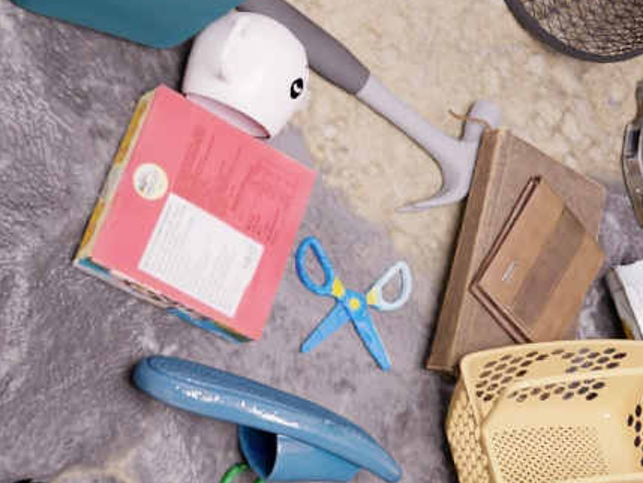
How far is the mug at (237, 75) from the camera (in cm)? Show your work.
Edges: (194, 37), (304, 104)
True size: about 9.3 cm
Size in pixels = sqrt((304 - 194)^2 + (104 - 37)^2) = 129 px
Focal length: about 1380 px
Distance = focal length * true size / size in pixels = 1380 * 9.3 / 129 = 99.5 cm
